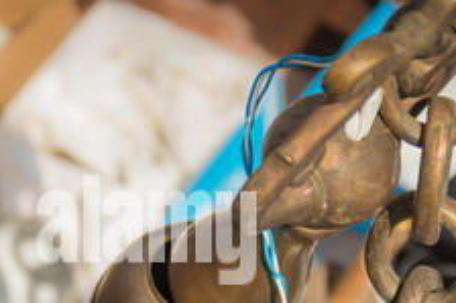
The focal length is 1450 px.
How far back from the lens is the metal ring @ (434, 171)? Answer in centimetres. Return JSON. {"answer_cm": 50.9}
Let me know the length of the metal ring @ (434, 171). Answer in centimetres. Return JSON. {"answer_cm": 5.3}
